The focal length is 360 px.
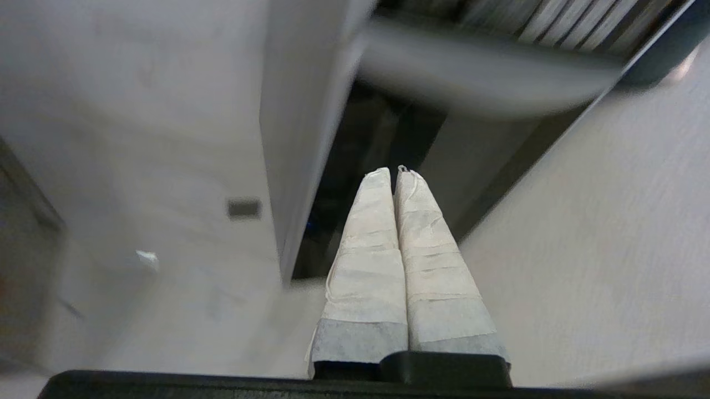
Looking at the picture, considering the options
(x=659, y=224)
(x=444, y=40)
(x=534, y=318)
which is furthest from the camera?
(x=534, y=318)

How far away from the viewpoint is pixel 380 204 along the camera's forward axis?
10.2cm

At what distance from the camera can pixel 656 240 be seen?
0.986ft

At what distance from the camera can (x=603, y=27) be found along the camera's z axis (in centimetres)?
25.1

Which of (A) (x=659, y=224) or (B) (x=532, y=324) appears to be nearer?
(A) (x=659, y=224)

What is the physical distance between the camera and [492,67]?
24.6 centimetres

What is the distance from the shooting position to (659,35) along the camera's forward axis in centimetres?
27.7

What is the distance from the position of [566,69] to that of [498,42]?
7.6cm

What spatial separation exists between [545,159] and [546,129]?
54 mm

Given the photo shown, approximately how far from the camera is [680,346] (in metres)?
0.29

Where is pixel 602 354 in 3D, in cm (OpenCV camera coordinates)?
(24.7, 15.4, 35.1)

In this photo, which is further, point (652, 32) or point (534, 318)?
point (534, 318)

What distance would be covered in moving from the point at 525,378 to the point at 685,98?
0.35 m

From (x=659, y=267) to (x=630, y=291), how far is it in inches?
1.39

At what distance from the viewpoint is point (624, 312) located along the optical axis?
329mm

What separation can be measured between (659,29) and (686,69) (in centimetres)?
3.8

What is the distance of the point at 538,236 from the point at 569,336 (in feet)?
0.37

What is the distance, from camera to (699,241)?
10.74 inches

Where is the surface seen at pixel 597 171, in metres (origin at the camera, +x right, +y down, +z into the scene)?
(0.237, -0.029, 0.345)

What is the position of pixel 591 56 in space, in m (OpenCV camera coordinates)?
(0.181, -0.112, 0.269)

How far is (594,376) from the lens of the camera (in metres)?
0.36

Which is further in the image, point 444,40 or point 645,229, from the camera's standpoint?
point 645,229

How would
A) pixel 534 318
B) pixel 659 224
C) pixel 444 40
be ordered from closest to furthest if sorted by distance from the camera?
1. pixel 444 40
2. pixel 659 224
3. pixel 534 318
